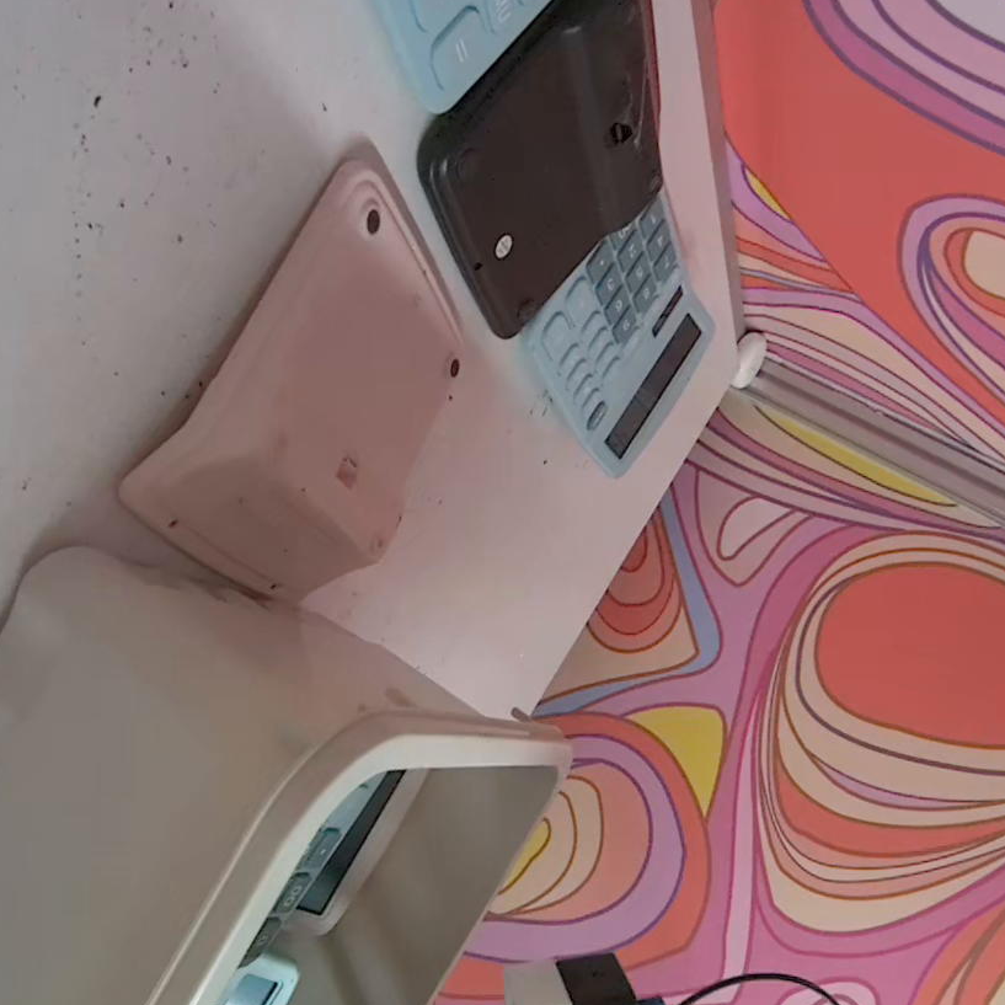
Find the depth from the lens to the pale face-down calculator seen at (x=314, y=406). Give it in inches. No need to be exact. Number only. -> 12
